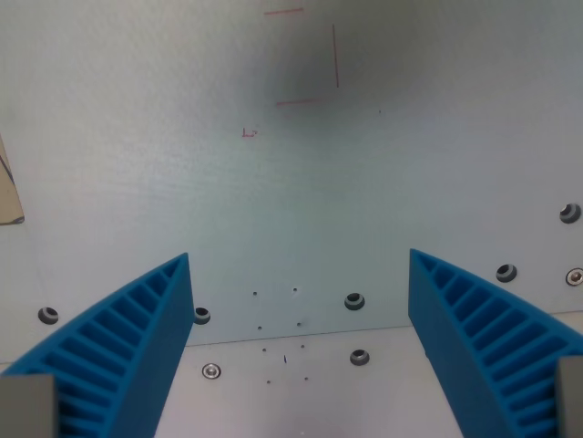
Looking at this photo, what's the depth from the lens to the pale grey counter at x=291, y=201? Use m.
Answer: 0.461 m or so.
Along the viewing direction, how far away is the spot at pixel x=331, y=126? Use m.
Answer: The spot at pixel x=331, y=126 sits about 0.435 m away.
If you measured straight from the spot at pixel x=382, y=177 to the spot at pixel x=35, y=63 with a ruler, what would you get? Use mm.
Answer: I get 279 mm.
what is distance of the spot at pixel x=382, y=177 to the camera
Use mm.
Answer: The camera is 454 mm from the spot at pixel x=382, y=177.
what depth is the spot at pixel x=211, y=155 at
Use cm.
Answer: Close to 44.3 cm.
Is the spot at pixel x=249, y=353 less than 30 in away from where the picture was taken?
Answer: yes
